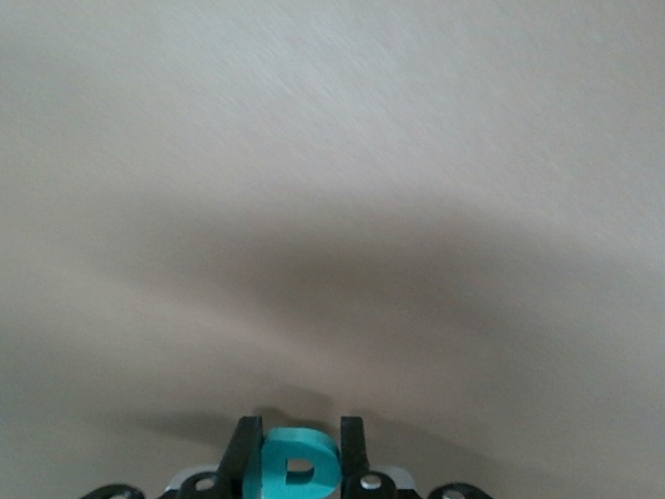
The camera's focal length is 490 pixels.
The range from the camera to point (549, 43) is 0.141 metres.
The real-world distance between point (417, 122) and point (564, 388) is approximately 0.100 metres.
The estimated depth of point (589, 262) from the camera is 0.151 metres.
Of the two, point (5, 472) and point (141, 154), the one nearest the camera is point (141, 154).
